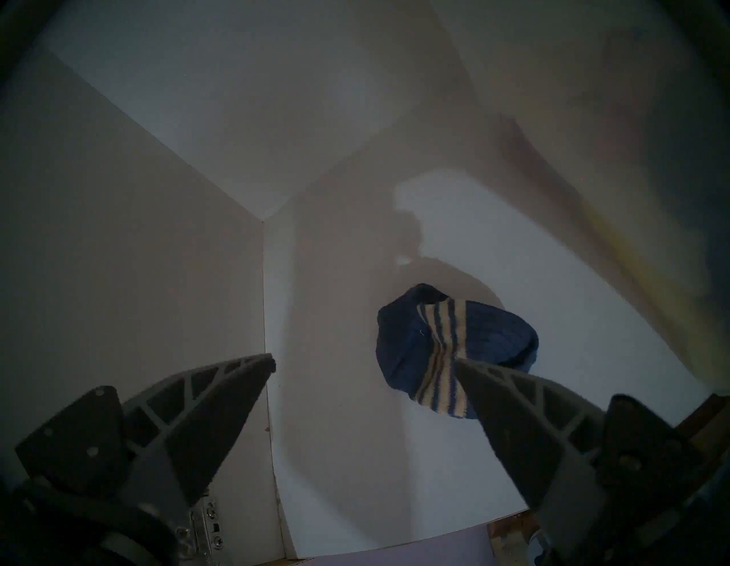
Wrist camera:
**Question:** Depth estimate for the socks @ (x=446, y=347), please. Report lengths in inches. Leave out the unit.
**Answer:** 7.6

**Question:** What's the camera's distance to pixel (x=108, y=278) in inches? Leave out the unit.
**Answer:** 9.3

**Question:** What distance is pixel (x=389, y=151) from the camera at in inches? Leave out the unit.
**Answer:** 16.7

**Question:** Pixel (x=504, y=198) is it farther from camera than pixel (x=204, y=398)? Yes or no?
**Answer:** yes

**Question:** Work out whether pixel (x=280, y=123) or pixel (x=469, y=71) is the more distant one.
**Answer:** pixel (x=280, y=123)

